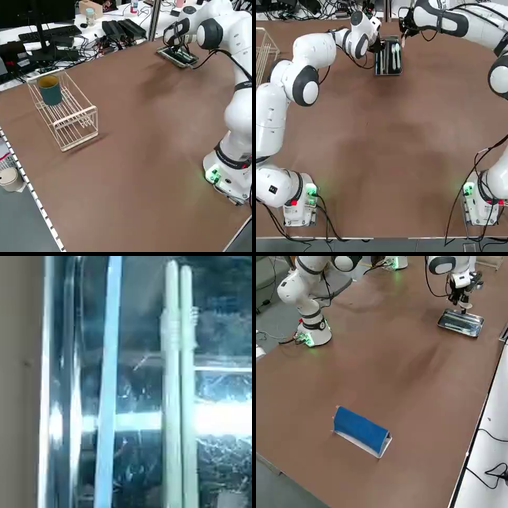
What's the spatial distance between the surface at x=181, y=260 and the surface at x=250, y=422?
approx. 80 mm

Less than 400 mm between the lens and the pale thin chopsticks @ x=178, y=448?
yes

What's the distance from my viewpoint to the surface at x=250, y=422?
approx. 212 mm

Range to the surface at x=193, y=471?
approx. 203 mm

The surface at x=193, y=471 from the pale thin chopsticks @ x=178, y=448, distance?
approx. 12 mm

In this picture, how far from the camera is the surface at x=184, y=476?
approx. 201 mm

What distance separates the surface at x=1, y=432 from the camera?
approx. 202 mm

